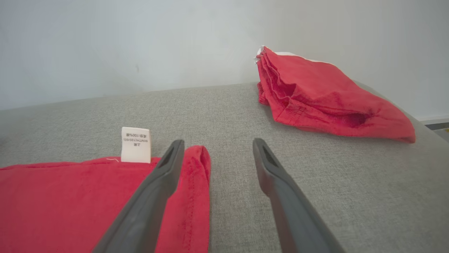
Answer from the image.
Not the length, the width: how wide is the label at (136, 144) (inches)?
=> 1.0 in.
